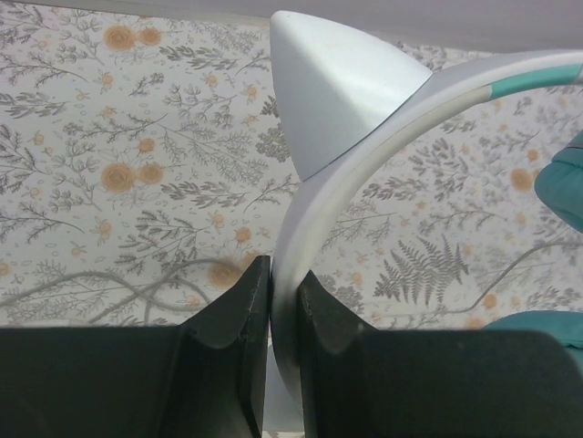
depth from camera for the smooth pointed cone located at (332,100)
Maybe 4.0 inches.
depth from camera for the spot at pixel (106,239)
Maybe 17.2 inches.
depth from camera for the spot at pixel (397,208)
Maybe 20.6 inches.
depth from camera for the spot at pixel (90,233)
Maybe 17.1 inches.
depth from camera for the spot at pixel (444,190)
Maybe 21.5 inches.
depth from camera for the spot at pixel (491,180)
Maybe 22.3 inches.
